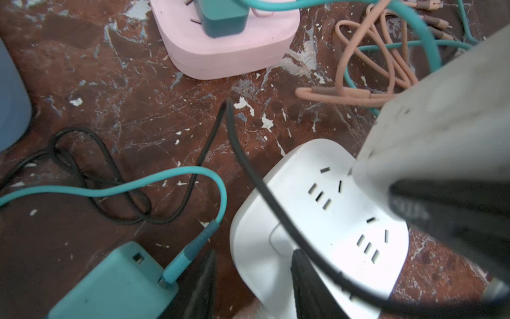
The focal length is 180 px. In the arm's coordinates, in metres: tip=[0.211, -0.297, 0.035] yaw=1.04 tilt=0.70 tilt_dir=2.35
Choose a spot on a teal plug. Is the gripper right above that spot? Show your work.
Teal plug: pixel (118, 284)
Where the gripper would land: (252, 262)
Offset right in the picture ≈ -0.063 m
Offset up in the picture ≈ -0.007 m
Picture right, in the arm's axes = (cos(yaw), sin(yaw)) = (cos(1.04), sin(1.04)) = (0.506, 0.862)
Picture up, in the arm's axes = (-sin(yaw), cos(yaw)) = (-0.862, 0.506)
Move = offset right × picture right + offset up × picture up = -0.063 × (0.506, 0.862) + (-0.007) × (-0.862, 0.506) = (-0.026, -0.058) m
Goal = tip + move = (0.211, -0.297) + (-0.026, -0.058) = (0.185, -0.355) m
Length of the move = √((-0.026)² + (-0.058)²) = 0.064 m
Lined up (within 0.02 m)? 0.064 ≥ 0.02, so no
